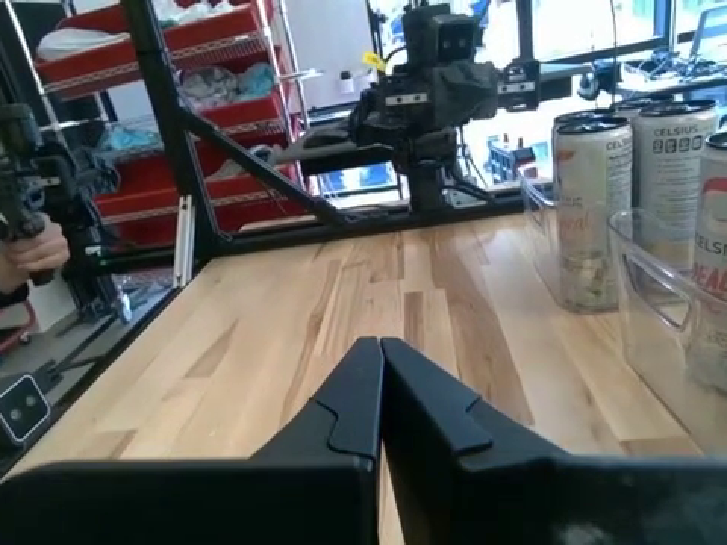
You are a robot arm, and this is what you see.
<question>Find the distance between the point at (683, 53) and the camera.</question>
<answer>294.7 cm.</answer>
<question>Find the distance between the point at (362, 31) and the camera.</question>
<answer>301.4 cm.</answer>
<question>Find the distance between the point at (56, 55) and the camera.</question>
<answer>253.2 cm.</answer>
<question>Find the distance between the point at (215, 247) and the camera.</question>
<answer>79.1 cm.</answer>
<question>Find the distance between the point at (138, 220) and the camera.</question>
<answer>275.4 cm.</answer>
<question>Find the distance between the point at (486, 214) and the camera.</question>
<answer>73.6 cm.</answer>
